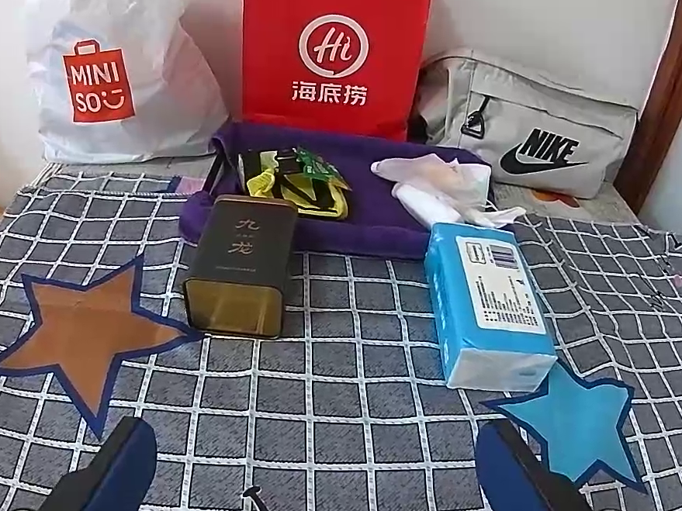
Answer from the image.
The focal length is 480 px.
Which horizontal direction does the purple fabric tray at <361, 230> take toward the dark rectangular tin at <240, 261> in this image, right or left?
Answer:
left
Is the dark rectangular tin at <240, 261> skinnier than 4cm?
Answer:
no
